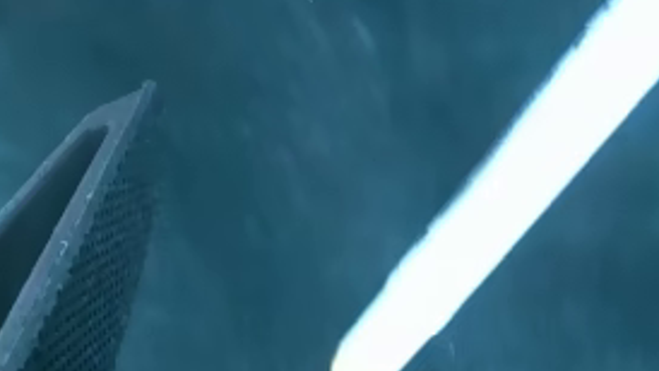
> Looking at this photo, what's the depth of the pen at x=554, y=131?
177 millimeters
> Looking at this photo, what's the depth of point x=275, y=169?
201 millimeters
> Looking at this photo, what's the depth of point x=292, y=210?
204 millimeters
> Looking at this photo, what's the depth of point x=566, y=321?
206 millimeters
> Looking at this photo, what's the depth of point x=462, y=345?
213 millimeters
> Looking at this photo, what's the depth of point x=44, y=114?
203 millimeters
> Depth reading at point x=30, y=220?
99 millimeters
